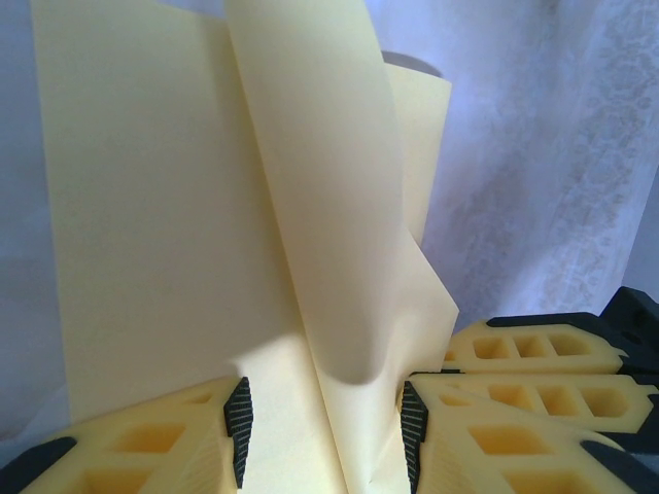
* **Image up/down needed from the gripper's centerline for the curled sheet at pixel [376, 308]:** up
* **the curled sheet at pixel [376, 308] forward distance from tips along the approach axis:** 10mm
* **the curled sheet at pixel [376, 308] sideways distance from gripper:** right by 12mm
